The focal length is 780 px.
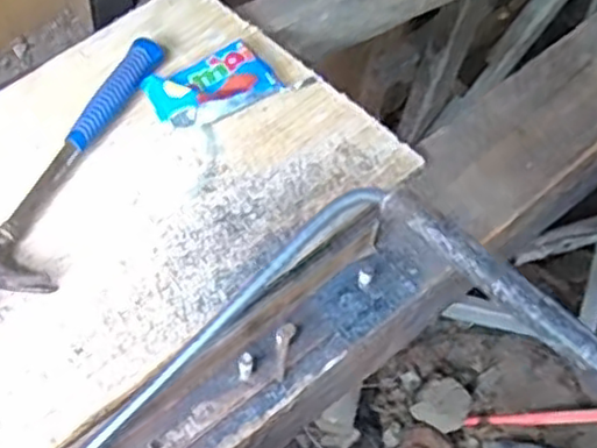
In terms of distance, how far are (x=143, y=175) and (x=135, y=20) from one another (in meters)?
0.199

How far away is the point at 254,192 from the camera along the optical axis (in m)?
0.644

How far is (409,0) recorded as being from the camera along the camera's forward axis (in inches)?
34.27

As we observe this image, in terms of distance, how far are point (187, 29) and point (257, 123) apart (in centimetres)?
13.9

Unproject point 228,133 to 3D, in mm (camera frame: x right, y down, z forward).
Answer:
(-61, -78, 678)

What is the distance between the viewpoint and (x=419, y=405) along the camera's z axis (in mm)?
1397

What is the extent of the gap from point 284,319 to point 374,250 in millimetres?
92

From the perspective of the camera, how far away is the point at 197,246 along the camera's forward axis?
0.608 meters

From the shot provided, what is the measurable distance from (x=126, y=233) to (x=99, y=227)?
0.072 feet

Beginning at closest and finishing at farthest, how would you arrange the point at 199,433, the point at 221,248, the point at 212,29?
the point at 199,433, the point at 221,248, the point at 212,29

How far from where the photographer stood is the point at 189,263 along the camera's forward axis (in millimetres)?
597

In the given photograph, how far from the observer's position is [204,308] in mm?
576

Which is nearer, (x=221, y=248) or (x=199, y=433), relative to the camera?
(x=199, y=433)

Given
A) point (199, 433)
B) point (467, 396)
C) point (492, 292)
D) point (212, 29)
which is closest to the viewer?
point (492, 292)

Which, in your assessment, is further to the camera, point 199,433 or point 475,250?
point 199,433

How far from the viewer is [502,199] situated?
0.670 meters

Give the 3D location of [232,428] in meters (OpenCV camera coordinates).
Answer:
(-0.046, 0.143, 0.535)

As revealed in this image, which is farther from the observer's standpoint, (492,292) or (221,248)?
(221,248)

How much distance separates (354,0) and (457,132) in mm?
189

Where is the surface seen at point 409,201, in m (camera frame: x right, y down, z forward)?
(0.067, -0.013, 0.493)

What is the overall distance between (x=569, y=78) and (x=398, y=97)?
1006 millimetres

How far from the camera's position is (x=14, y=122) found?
2.209ft

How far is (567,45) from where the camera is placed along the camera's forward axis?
2.574 feet
